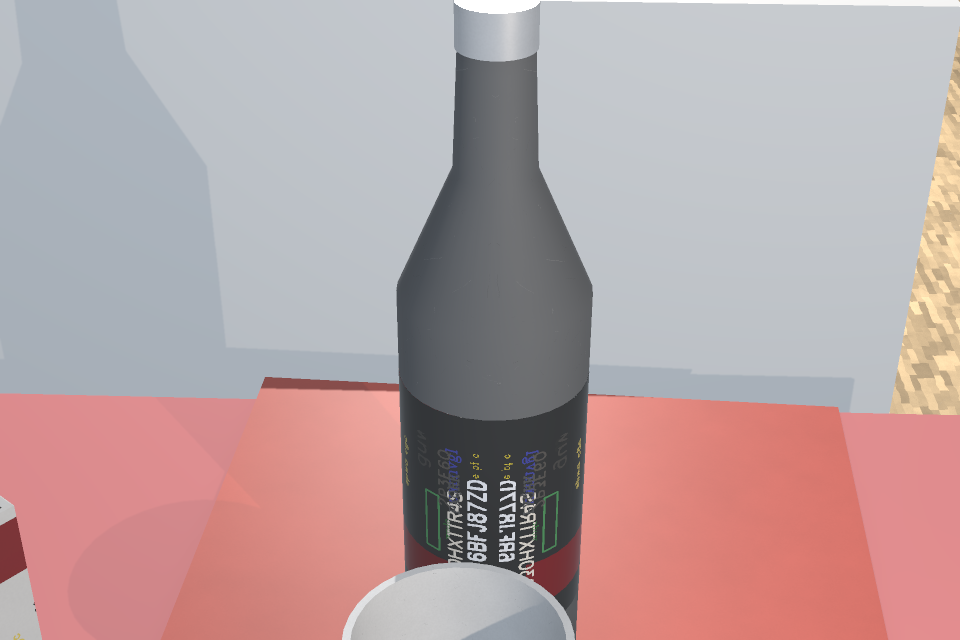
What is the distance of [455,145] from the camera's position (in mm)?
519

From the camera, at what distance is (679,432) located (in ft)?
2.60

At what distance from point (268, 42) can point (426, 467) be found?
48.1 centimetres

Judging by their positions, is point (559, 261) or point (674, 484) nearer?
point (559, 261)

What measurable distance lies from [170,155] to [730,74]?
391 mm

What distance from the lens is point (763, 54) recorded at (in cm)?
95.5

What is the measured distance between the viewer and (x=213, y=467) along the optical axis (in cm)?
76.7

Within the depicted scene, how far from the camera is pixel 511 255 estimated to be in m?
0.52

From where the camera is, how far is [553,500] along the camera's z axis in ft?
1.88

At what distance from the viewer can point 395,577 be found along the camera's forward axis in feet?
1.74

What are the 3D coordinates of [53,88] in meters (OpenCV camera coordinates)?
(-0.293, -0.159, 0.986)

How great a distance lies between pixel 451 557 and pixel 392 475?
0.18 metres

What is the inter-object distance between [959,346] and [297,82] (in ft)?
4.62

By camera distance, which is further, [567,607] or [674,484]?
[674,484]

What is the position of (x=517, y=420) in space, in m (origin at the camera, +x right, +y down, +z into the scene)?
(0.014, 0.038, 0.543)

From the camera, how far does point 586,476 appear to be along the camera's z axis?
0.76 meters

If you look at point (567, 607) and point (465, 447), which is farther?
point (567, 607)
